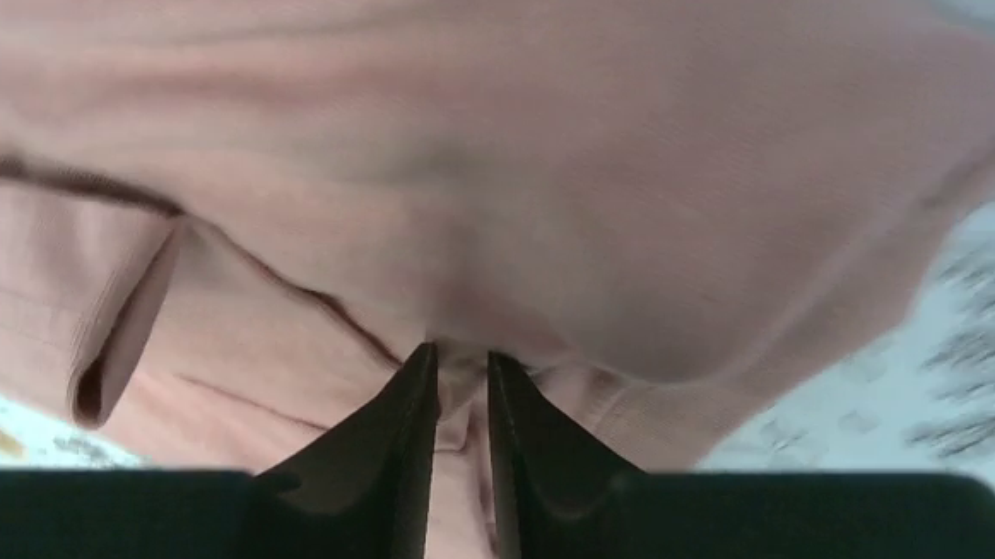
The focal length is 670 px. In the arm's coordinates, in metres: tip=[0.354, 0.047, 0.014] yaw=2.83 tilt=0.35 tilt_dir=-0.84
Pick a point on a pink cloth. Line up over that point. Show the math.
Pink cloth: at (388, 101)
Going straight down, the gripper lands at: (461, 357)
Error right in the image: about -0.010 m
Error up in the image: about 0.062 m
Image right, in the arm's axes = (cos(yaw), sin(yaw)) = (cos(2.83), sin(2.83)) = (-0.952, 0.307)
Image up, in the arm's axes = (-sin(yaw), cos(yaw)) = (-0.307, -0.952)
Move = error right * image right + error up * image up = -0.010 * (-0.952, 0.307) + 0.062 * (-0.307, -0.952) = (-0.010, -0.062) m
Target = tip + move = (0.354, 0.047) + (-0.010, -0.062) = (0.344, -0.015) m
Distance to move = sqrt((-0.010)^2 + (-0.062)^2) = 0.063 m
Lined up before moving (within 0.02 m)? 0.063 >= 0.02, so no
